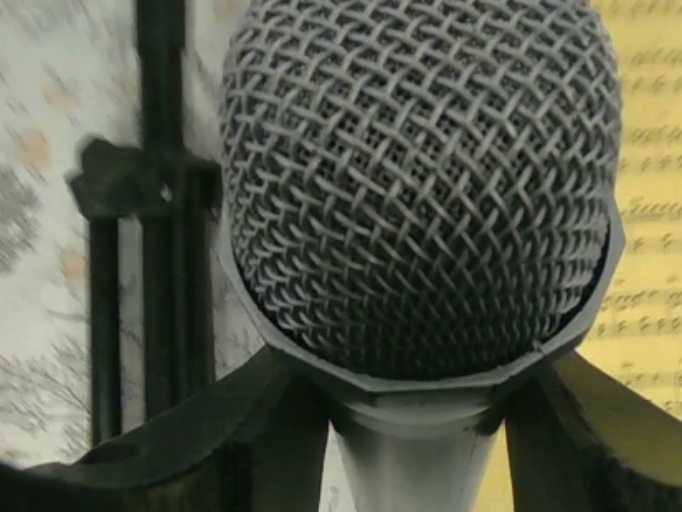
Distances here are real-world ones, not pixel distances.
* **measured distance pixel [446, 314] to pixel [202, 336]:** 9 in
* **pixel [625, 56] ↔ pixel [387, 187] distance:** 13 in
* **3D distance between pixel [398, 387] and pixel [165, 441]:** 1 in
